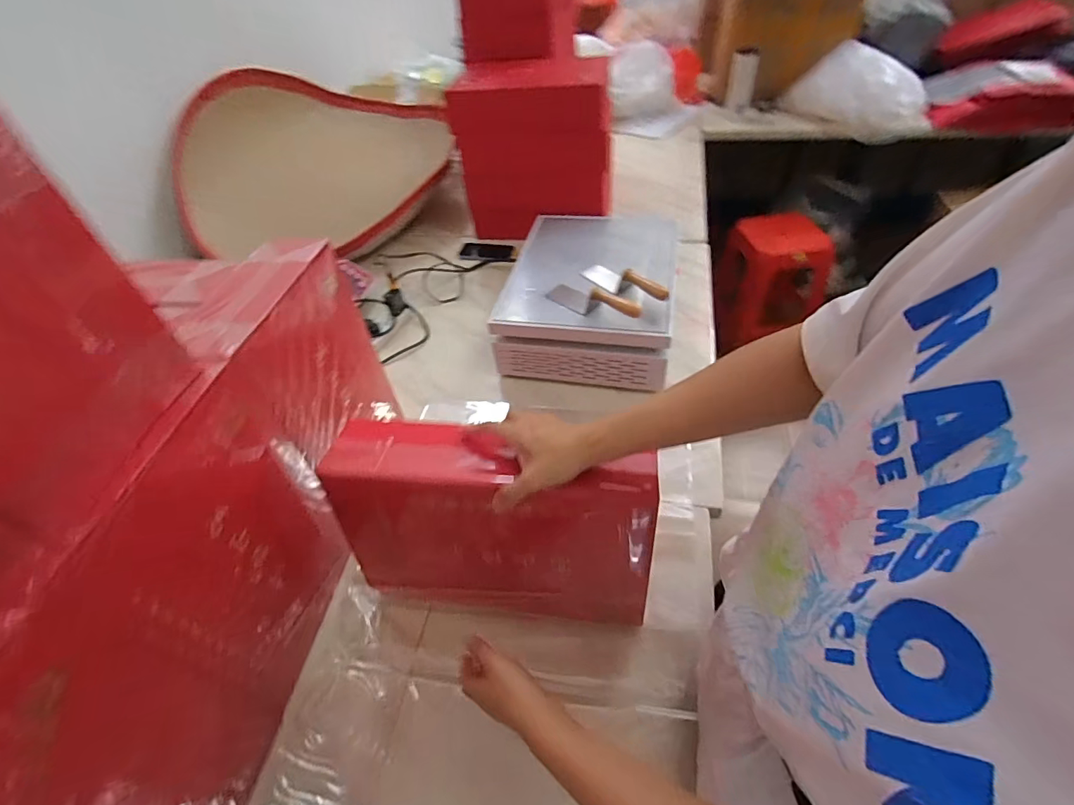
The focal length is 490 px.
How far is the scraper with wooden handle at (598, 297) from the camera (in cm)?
86.5
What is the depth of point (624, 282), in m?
0.865
